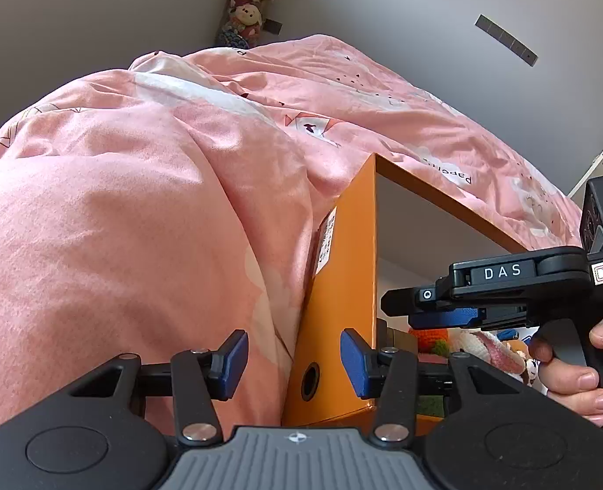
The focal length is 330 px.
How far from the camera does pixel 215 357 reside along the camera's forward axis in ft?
0.34

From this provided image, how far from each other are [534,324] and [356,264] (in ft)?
0.42

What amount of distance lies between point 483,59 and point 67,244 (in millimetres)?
2168

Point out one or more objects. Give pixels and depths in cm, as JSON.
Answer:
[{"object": "rumpled pink cotton duvet", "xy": [128, 229], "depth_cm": 13.6}]

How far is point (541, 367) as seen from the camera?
0.520ft

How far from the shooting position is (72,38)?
2.728 ft

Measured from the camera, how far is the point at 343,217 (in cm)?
27.0

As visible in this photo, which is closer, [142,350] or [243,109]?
[142,350]

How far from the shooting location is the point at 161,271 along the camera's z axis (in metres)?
0.15

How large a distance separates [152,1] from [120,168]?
1561mm

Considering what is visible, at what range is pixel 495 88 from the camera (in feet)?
5.24

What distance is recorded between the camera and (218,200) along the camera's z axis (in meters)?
0.23

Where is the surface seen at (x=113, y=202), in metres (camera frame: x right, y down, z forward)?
(-0.088, -0.021, 0.135)

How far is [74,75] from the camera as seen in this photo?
3.153ft

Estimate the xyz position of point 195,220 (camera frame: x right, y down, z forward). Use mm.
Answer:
(-61, -15, 182)

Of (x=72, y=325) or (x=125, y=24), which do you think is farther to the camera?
(x=125, y=24)

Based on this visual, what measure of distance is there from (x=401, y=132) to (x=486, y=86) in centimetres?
153.0

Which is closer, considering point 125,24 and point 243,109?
point 243,109
